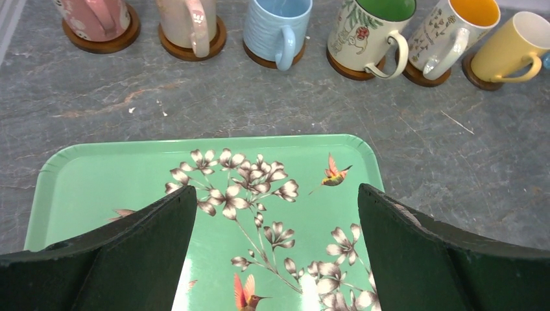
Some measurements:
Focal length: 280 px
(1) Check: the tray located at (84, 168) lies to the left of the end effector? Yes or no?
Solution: Yes
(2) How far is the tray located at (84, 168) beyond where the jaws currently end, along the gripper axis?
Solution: 5.5 in
